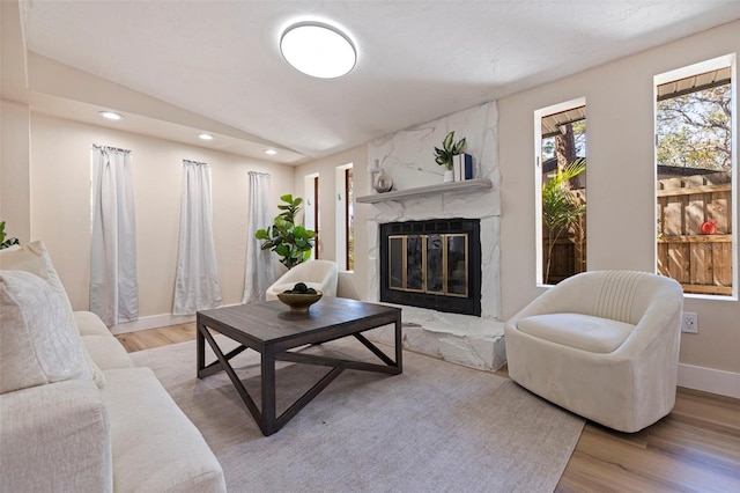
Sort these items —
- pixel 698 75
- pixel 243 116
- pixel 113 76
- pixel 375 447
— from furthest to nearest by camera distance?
pixel 243 116, pixel 113 76, pixel 698 75, pixel 375 447

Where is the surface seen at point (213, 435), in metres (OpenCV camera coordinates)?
(-0.79, 0.95, 1.69)

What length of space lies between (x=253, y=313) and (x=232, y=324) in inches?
12.2

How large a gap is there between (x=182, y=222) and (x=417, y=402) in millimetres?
3688

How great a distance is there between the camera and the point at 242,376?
96.5 inches

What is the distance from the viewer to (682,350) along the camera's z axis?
222cm

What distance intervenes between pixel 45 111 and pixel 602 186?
16.8ft

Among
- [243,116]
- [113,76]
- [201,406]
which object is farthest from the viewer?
[243,116]

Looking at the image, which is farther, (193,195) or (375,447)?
(193,195)

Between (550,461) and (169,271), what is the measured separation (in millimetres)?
4333

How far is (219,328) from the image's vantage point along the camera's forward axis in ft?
6.98

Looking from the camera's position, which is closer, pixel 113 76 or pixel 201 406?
pixel 201 406

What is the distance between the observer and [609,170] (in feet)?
8.18

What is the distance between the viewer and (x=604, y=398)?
1703mm

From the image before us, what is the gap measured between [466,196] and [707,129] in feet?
5.95

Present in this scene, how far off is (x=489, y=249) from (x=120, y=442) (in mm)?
2955

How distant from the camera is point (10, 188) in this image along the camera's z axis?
3023 mm

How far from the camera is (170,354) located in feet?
9.78

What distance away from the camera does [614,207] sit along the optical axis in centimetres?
247

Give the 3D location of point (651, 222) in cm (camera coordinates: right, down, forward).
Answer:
(195, -16, 232)

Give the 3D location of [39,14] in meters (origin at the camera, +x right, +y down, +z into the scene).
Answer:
(-2.43, -1.71, 2.46)

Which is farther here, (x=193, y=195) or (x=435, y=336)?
(x=193, y=195)

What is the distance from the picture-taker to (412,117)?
3582 mm
